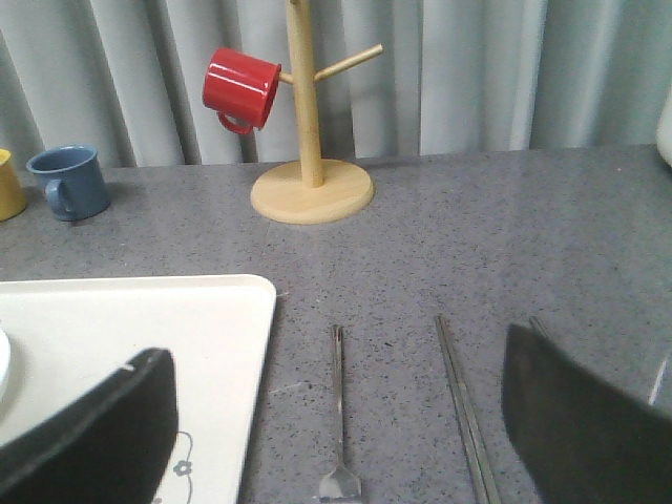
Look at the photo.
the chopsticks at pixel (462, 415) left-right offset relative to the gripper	3.3 inches right.
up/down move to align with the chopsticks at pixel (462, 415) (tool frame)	6.4 inches down.
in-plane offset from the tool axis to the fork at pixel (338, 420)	0.0 inches left, 6.6 inches down.
